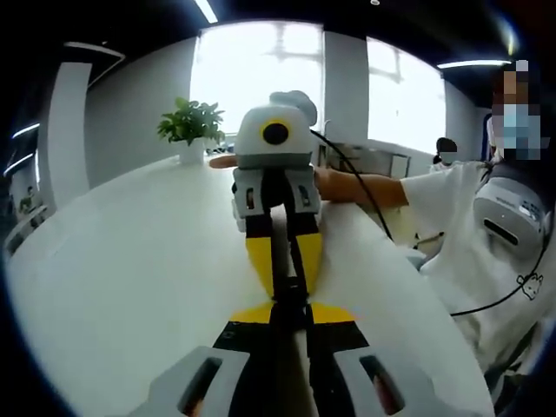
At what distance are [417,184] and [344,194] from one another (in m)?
0.16

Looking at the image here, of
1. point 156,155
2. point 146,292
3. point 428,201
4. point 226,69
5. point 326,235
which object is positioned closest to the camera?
point 146,292

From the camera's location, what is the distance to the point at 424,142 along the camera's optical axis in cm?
213.3

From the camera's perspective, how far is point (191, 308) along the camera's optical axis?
12.2 centimetres

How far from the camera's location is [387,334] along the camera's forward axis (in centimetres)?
10.1

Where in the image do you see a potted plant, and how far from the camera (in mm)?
[191, 123], 747 mm

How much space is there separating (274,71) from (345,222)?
95.52 inches

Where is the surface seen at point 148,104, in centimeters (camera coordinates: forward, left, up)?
(159.0, 185.1, 153.7)

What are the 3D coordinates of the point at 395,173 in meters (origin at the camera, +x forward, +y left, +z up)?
(2.244, -1.579, 0.651)

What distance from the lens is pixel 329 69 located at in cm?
175.6

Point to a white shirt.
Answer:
(469,234)

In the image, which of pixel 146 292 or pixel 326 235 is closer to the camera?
pixel 146 292

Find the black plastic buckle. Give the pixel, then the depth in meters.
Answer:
[287,301], 0.135 meters

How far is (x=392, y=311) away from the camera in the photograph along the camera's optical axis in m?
0.12

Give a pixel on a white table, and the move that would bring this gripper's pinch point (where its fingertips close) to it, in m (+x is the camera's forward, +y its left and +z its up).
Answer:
(130, 269), offset (0.023, 0.173, -0.007)

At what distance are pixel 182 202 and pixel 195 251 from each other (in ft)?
0.60

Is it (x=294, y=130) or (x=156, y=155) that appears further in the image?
(x=156, y=155)

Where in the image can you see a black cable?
(366, 190)

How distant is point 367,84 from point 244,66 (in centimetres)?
165.0

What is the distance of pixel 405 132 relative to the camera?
2099mm

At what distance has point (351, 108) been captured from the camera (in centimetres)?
199.9

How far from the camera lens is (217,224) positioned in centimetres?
25.1
